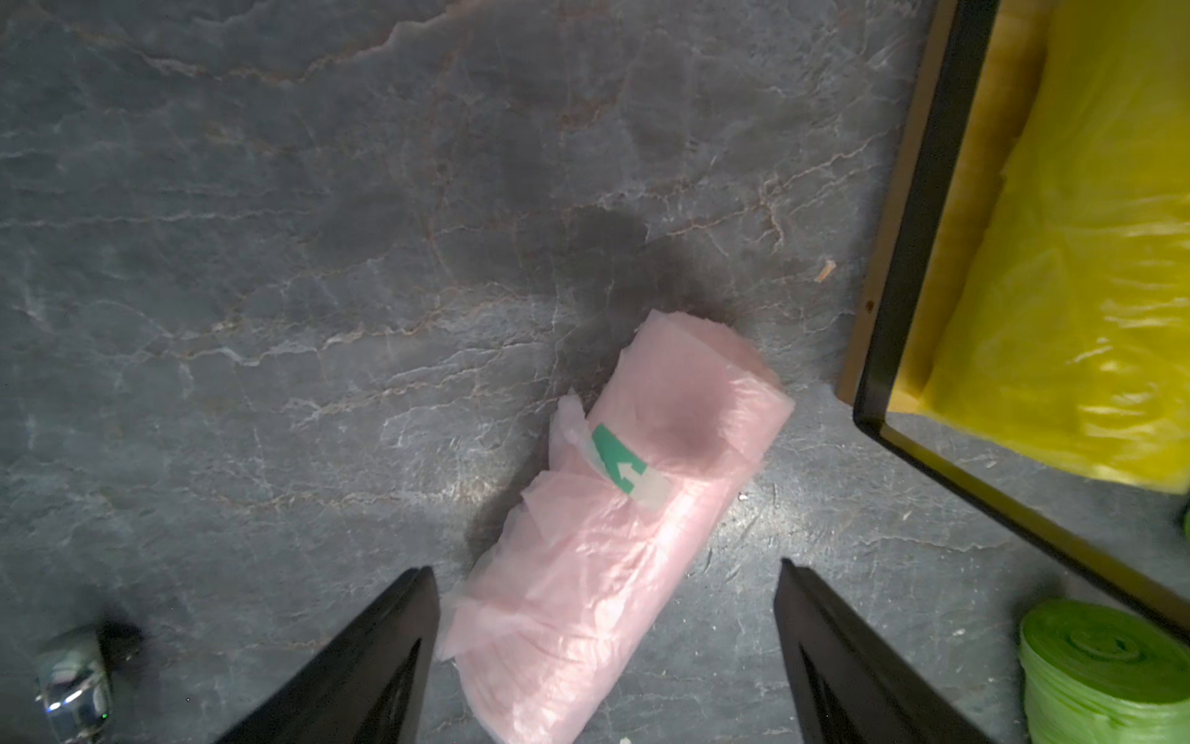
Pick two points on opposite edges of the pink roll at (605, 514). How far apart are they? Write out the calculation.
Actual size: about 13.8 cm
Edge pixels: (473, 712), (730, 330)
Size in the image = sqrt((730 - 473)^2 + (712 - 330)^2) = 460 px
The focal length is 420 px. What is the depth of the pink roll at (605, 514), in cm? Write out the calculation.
Distance from the camera = focal length * actual size / size in the image = 420 * 13.8 / 460 = 12.6 cm
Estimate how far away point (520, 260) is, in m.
0.144
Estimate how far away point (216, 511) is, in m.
0.155
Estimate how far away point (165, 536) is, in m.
0.155
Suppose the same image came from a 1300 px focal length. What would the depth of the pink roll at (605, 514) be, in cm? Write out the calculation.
Distance from the camera = focal length * actual size / size in the image = 1300 * 13.8 / 460 = 39.0 cm
